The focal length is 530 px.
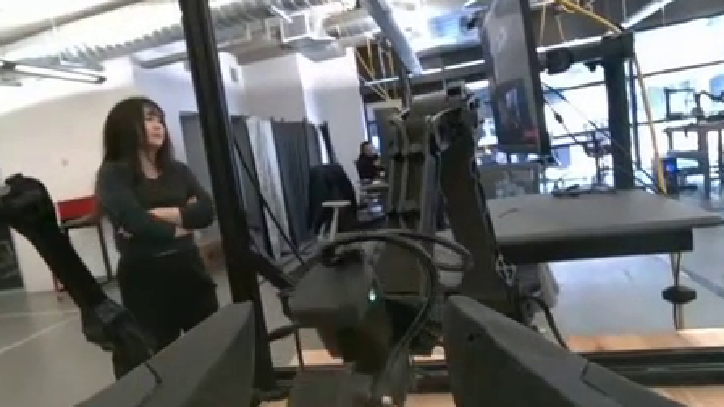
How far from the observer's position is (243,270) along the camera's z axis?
745mm

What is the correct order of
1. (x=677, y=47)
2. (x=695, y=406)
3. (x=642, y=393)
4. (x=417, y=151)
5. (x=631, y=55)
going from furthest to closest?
(x=677, y=47) → (x=631, y=55) → (x=695, y=406) → (x=417, y=151) → (x=642, y=393)

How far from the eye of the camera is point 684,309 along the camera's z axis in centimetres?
120.2

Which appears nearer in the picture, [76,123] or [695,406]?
[695,406]

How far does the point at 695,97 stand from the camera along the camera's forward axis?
4884 mm

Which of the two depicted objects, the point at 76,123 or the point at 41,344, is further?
the point at 76,123

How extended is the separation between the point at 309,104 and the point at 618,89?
4.212m

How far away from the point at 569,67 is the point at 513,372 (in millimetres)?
1265

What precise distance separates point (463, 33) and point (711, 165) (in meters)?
2.441

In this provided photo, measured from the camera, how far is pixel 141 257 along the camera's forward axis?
173.3 cm

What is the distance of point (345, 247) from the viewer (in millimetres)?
410

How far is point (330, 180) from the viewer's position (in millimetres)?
4176

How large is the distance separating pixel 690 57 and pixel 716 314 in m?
2.870

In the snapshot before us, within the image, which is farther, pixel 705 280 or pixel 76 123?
pixel 76 123

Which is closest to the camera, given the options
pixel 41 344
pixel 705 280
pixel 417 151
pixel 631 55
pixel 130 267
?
pixel 417 151

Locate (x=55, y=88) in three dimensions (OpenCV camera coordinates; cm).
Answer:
(-308.0, -116.8, 500.0)

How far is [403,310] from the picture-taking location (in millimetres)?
436

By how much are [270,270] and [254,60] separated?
16.215ft

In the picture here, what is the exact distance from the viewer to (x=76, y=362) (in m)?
3.282

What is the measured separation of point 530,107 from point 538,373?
3.233ft

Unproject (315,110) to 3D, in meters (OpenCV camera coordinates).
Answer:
(-0.478, -0.930, 5.306)

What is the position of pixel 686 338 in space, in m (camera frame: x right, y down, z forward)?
(0.453, 0.191, 0.778)

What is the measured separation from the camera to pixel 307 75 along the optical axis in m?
5.312
